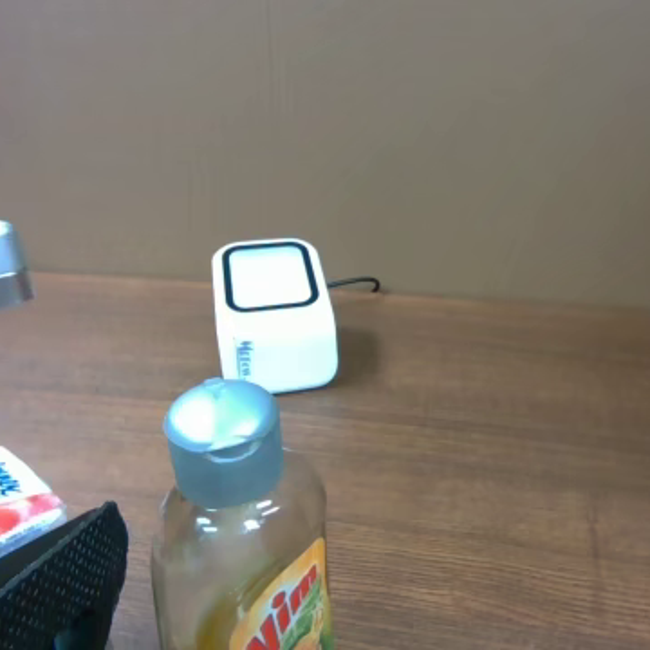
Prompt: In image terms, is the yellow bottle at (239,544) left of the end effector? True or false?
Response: true

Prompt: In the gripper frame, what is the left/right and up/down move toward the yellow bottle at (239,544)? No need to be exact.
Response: left by 47 millimeters and down by 52 millimeters

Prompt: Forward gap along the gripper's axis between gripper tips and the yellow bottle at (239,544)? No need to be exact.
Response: 50 millimeters

